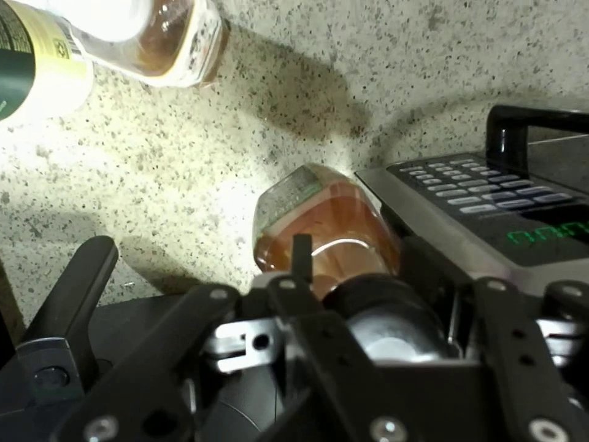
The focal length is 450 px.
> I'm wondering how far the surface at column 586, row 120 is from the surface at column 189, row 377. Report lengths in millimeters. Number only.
246
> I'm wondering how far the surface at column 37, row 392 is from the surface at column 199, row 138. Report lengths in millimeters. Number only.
230
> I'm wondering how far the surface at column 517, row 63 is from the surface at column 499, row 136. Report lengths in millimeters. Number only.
96
